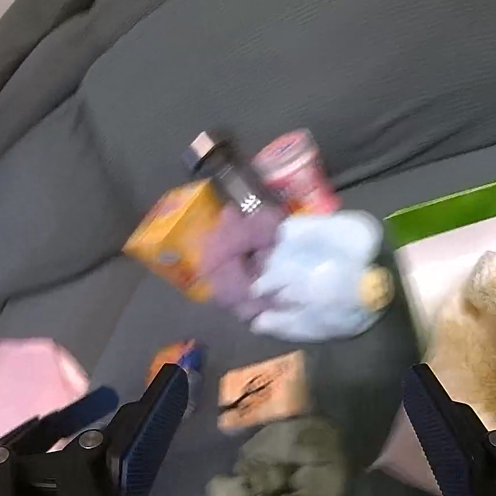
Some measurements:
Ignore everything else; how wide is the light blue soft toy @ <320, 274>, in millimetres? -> 104 mm
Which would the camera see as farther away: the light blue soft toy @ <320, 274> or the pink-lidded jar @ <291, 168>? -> the pink-lidded jar
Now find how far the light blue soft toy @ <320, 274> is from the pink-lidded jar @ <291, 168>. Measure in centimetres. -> 15.7 cm
